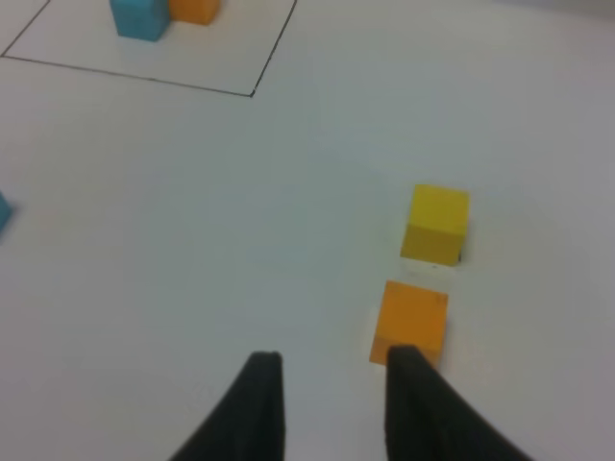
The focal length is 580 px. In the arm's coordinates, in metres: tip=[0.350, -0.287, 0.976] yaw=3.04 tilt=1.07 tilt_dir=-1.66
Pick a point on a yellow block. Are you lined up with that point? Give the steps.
Yellow block: pixel (436, 230)
Going straight down, the gripper lands: below the image
Gap right in the image ≈ 0.083 m
Gap up in the image ≈ 0.204 m
Image right, in the arm's axes = (cos(yaw), sin(yaw)) = (cos(3.04), sin(3.04)) = (-0.995, 0.101)
Image up, in the arm's axes = (-sin(yaw), cos(yaw)) = (-0.101, -0.995)
Move = gap right × image right + gap up × image up = 0.083 × (-0.995, 0.101) + 0.204 × (-0.101, -0.995) = (-0.103, -0.195) m
Target = tip + move = (0.350, -0.287) + (-0.103, -0.195) = (0.247, -0.482) m
Length of the move = √((-0.103)² + (-0.195)²) = 0.221 m
Lined up (within 0.02 m)? 0.221 ≥ 0.02, so no
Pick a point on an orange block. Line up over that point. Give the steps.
Orange block: pixel (413, 311)
Going straight down, the gripper lands: below the image
Gap right in the image ≈ 0.059 m
Gap up in the image ≈ 0.140 m
Image right, in the arm's axes = (cos(yaw), sin(yaw)) = (cos(3.04), sin(3.04)) = (-0.995, 0.101)
Image up, in the arm's axes = (-sin(yaw), cos(yaw)) = (-0.101, -0.995)
Move = gap right × image right + gap up × image up = 0.059 × (-0.995, 0.101) + 0.140 × (-0.101, -0.995) = (-0.073, -0.133) m
Target = tip + move = (0.350, -0.287) + (-0.073, -0.133) = (0.277, -0.420) m
Length of the move = √((-0.073)² + (-0.133)²) = 0.152 m
Lined up already (within 0.02 m)? 0.152 ≥ 0.02, so no
